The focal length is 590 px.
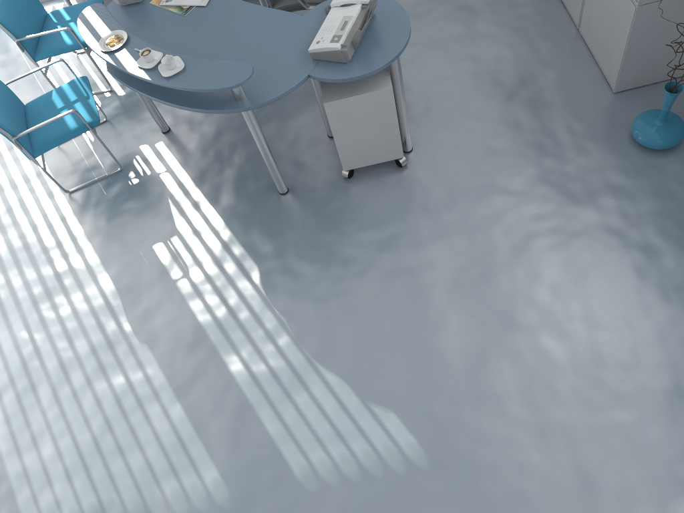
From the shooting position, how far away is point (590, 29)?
3.50m

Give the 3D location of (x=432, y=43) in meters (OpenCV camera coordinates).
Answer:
(0.59, -1.39, 3.88)

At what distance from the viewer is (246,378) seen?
9.59ft

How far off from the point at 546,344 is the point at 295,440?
1233 millimetres

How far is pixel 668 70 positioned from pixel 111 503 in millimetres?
3649

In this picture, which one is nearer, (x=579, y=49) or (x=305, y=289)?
(x=305, y=289)

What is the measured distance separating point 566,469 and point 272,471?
4.13 feet

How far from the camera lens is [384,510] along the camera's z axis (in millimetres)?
2497

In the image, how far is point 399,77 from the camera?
297 centimetres

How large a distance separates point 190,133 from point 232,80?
1.29 meters

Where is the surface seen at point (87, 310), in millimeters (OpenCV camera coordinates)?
(-1429, 305, 3322)

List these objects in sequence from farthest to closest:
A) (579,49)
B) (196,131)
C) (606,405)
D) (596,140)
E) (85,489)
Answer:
(196,131)
(579,49)
(596,140)
(85,489)
(606,405)

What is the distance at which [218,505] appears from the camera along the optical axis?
2639 millimetres

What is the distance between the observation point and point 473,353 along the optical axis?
2.77 metres

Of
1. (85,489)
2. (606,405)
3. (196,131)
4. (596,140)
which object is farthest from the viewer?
(196,131)

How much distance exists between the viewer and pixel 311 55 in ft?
9.40

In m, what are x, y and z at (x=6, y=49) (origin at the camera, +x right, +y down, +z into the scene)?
(-2.72, -1.68, 4.80)

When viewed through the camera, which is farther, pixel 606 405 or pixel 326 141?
pixel 326 141

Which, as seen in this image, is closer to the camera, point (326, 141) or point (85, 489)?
point (85, 489)

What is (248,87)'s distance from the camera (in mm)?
2870

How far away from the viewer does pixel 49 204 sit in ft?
12.5

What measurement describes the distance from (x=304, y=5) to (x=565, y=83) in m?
1.63

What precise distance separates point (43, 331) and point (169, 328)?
0.76 meters
